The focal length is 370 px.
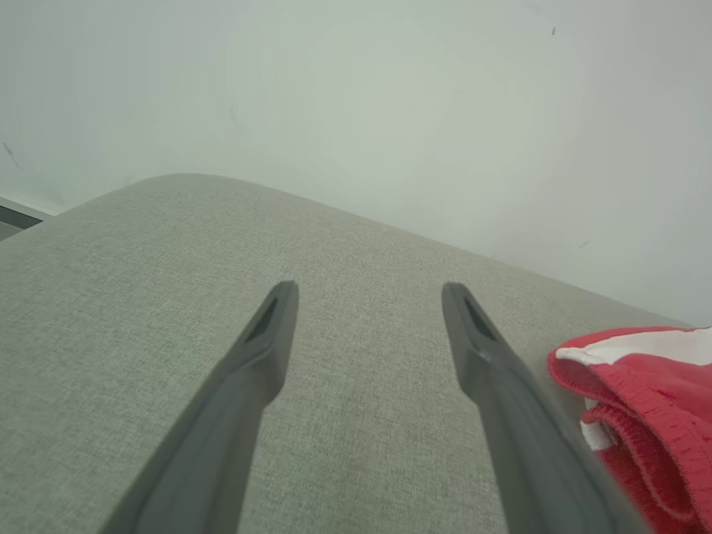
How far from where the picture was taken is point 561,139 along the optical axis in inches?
19.12

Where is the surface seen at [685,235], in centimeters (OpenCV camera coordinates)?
(48.7, -4.6, 51.6)

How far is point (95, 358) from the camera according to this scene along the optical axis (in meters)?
0.19

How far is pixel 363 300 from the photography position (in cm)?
26.6

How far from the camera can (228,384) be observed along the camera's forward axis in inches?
2.85

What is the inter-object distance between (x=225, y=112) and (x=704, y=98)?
659 mm

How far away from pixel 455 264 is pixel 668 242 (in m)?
0.41

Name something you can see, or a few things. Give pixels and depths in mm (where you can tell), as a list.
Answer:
- pale wall [401,111]: 508 mm
- garment [690,415]

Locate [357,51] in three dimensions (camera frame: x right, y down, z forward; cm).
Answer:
(0.2, -29.4, 48.1)

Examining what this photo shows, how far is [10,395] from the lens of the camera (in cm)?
16.3

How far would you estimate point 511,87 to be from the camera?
46.7cm

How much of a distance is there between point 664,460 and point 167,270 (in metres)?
0.31

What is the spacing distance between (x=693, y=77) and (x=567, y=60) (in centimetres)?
15.6

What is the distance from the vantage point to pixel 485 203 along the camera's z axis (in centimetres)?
54.8

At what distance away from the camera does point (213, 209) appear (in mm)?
345

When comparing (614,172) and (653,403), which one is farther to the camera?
(614,172)

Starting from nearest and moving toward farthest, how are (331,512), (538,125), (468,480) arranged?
1. (331,512)
2. (468,480)
3. (538,125)

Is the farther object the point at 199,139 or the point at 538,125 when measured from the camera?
the point at 199,139
